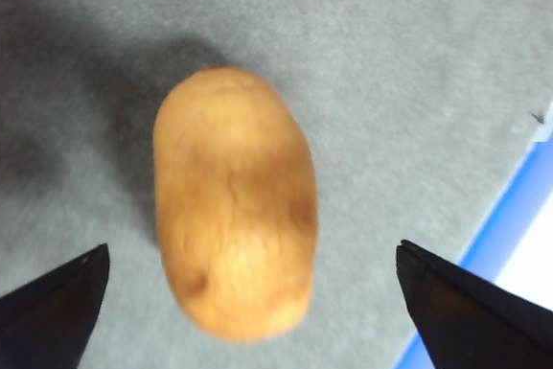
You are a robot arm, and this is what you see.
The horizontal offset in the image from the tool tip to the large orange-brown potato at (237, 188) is 5 millimetres to the left.
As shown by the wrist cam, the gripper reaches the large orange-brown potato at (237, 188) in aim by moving up.
